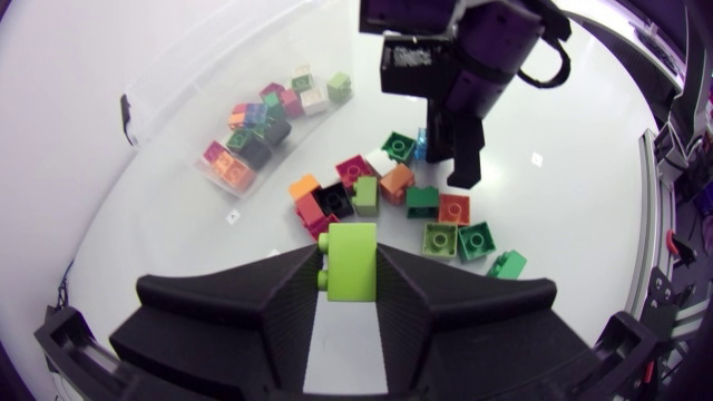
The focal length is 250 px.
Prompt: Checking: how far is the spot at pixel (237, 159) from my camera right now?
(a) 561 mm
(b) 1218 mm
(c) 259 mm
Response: (c) 259 mm

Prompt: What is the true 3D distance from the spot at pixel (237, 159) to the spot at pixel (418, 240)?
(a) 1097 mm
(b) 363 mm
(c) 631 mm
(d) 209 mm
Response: (d) 209 mm

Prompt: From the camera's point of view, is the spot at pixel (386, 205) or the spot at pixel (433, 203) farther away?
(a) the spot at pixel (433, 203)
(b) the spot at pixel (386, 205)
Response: (b) the spot at pixel (386, 205)

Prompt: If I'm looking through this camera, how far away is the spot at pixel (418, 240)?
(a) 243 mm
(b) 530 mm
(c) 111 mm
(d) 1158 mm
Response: (a) 243 mm

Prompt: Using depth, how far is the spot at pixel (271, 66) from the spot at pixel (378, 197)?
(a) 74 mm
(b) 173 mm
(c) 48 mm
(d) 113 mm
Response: (b) 173 mm

